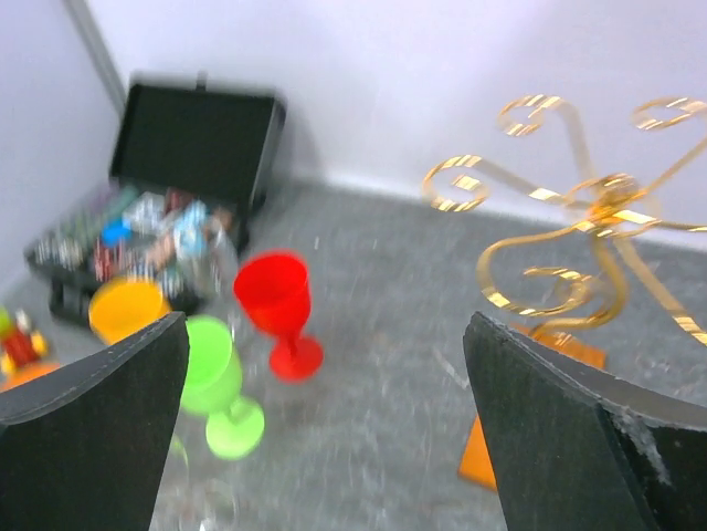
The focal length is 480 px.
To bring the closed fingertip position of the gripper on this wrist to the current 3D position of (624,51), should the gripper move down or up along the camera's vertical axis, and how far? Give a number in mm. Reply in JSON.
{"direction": "up", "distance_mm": 284}

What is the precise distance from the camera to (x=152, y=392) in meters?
0.12

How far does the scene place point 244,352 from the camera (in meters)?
0.66

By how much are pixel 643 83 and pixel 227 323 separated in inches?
25.44

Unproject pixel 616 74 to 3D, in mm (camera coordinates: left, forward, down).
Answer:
(-339, 628, -246)

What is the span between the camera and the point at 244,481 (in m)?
0.54

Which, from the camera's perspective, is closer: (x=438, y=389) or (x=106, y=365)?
(x=106, y=365)

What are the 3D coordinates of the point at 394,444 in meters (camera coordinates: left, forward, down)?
(-0.048, 0.558, 0.208)

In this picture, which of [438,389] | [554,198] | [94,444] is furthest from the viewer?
[554,198]

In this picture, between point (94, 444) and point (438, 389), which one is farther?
point (438, 389)

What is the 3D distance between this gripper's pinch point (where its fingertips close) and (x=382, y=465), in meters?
0.45

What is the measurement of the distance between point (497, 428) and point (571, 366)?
3.1cm

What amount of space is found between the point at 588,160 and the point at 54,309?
84.2cm

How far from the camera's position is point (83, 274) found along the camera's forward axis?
2.356 ft

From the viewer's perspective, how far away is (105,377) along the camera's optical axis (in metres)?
0.09

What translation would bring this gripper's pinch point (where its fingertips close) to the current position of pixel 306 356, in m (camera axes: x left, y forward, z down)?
(0.055, 0.493, 0.106)

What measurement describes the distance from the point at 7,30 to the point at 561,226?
968mm

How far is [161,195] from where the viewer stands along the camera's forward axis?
0.83m

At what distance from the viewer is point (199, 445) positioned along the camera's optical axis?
1.884 ft

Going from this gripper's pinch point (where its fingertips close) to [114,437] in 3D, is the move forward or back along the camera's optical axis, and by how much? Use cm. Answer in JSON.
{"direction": "back", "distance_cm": 5.5}

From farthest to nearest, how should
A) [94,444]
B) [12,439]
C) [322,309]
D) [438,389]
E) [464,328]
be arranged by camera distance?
1. [322,309]
2. [464,328]
3. [438,389]
4. [94,444]
5. [12,439]

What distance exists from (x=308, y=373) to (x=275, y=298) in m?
0.12

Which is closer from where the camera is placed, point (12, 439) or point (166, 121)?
point (12, 439)

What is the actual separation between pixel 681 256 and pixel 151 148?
89.4cm

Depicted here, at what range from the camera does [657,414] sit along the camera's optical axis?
74 millimetres

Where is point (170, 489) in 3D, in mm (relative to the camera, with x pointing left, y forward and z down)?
(212, 540, 259)

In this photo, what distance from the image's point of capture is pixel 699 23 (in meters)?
0.56
